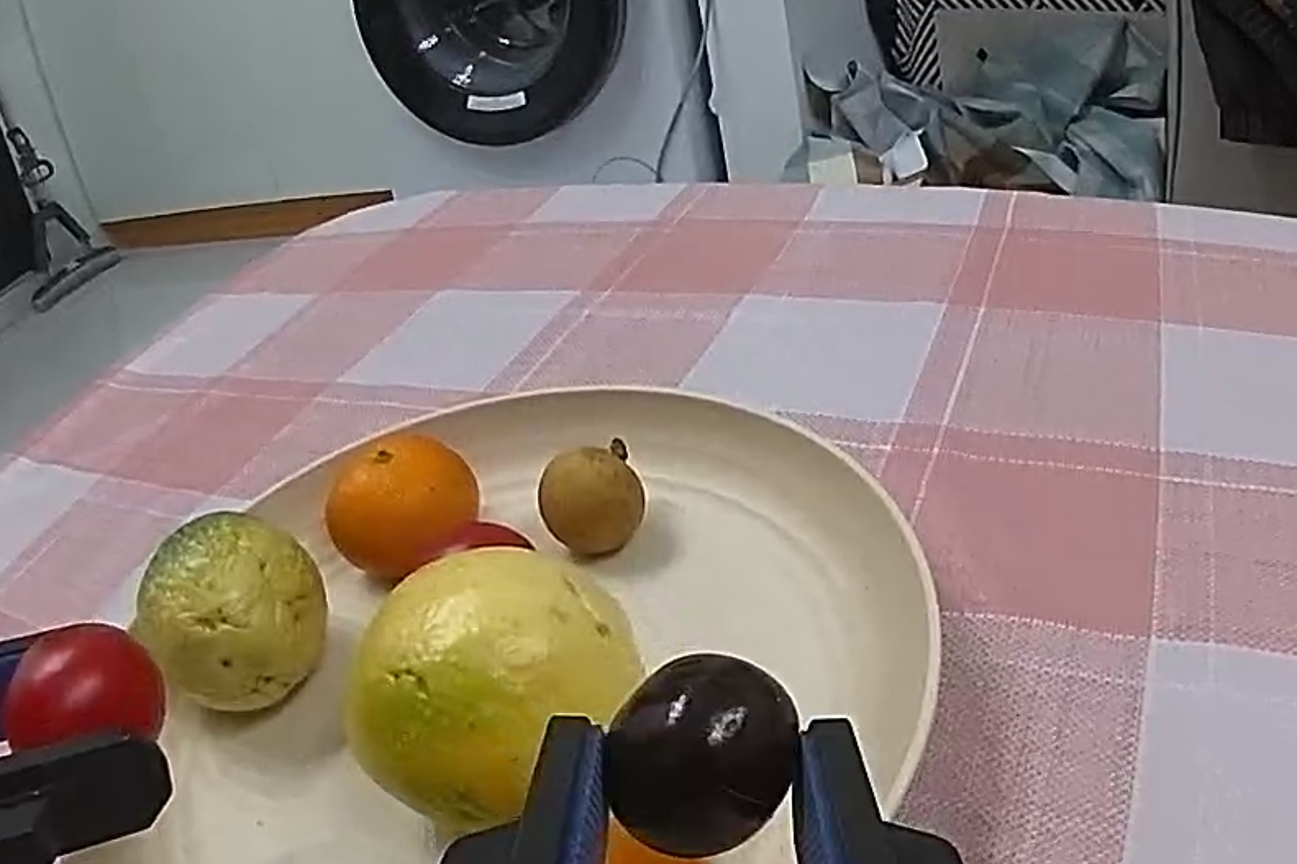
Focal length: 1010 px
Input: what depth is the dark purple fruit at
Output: Roughly 11.2 centimeters from the viewpoint.
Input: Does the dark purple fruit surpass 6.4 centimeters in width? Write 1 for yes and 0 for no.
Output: 0
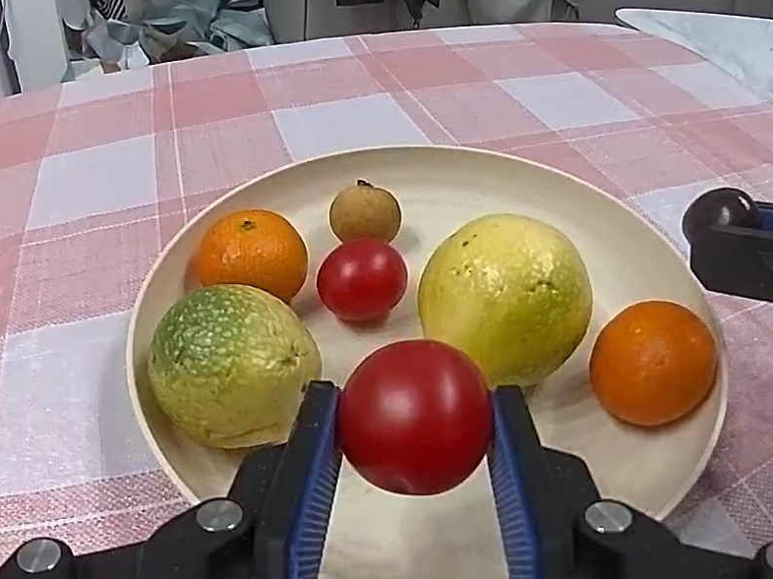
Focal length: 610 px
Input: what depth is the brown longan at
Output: Roughly 23.4 centimeters from the viewpoint.
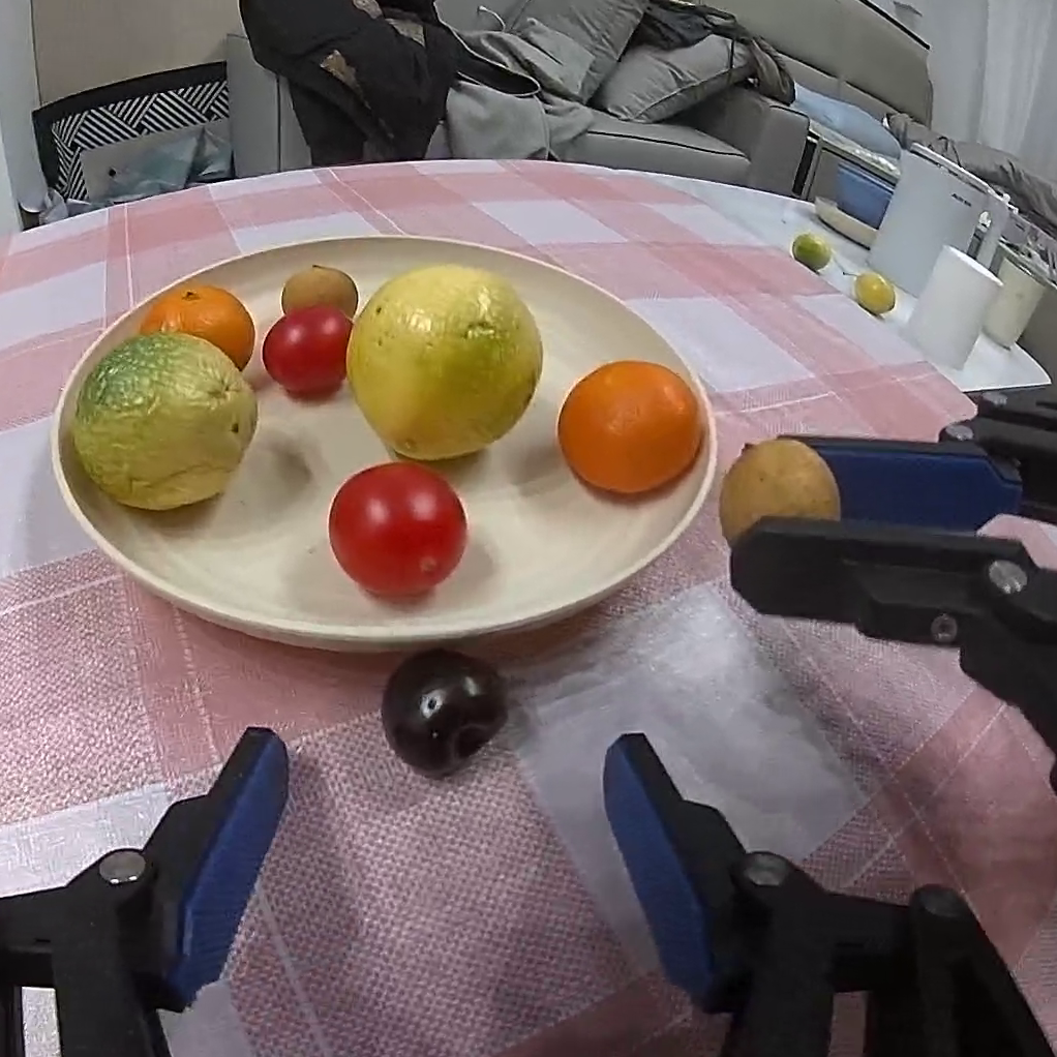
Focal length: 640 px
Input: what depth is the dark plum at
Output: Roughly 11.9 centimeters from the viewpoint.
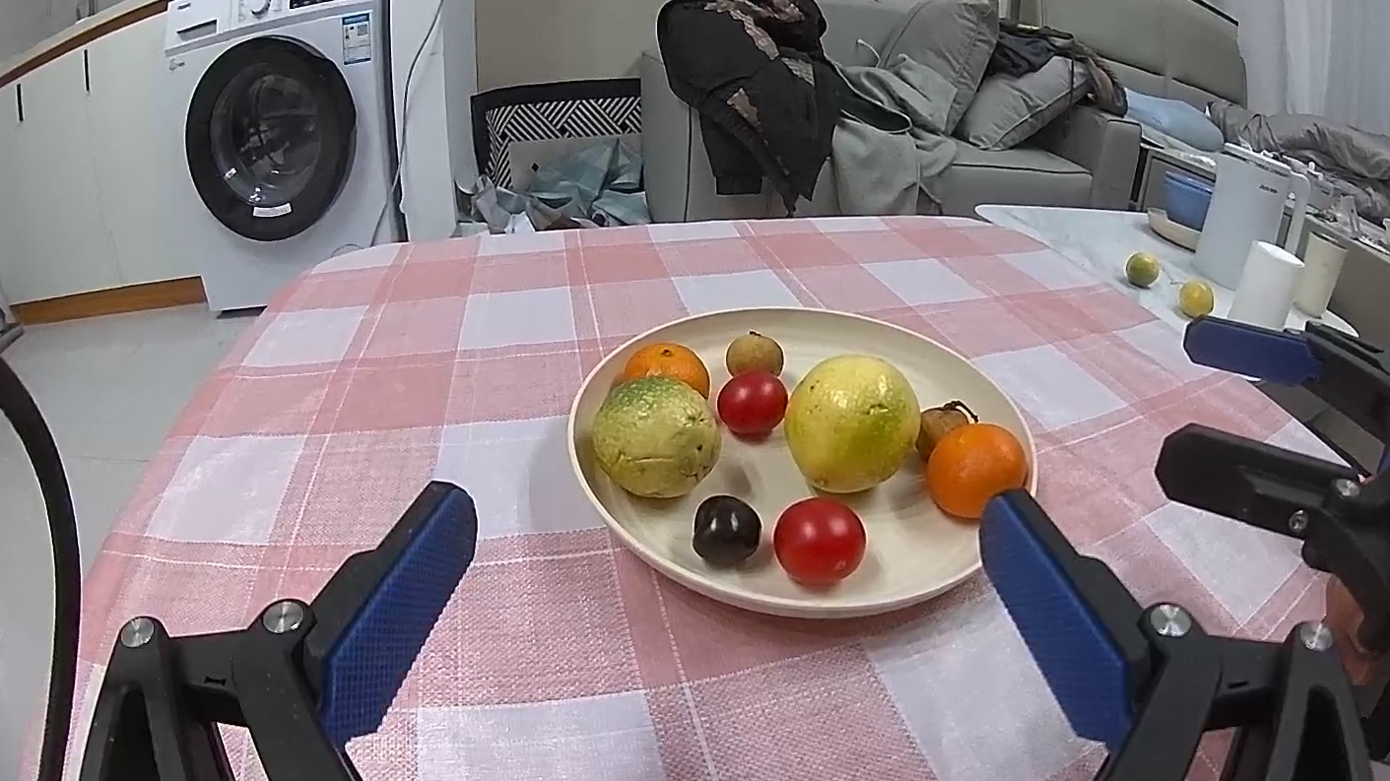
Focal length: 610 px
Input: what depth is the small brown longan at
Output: Roughly 29.6 centimeters from the viewpoint.
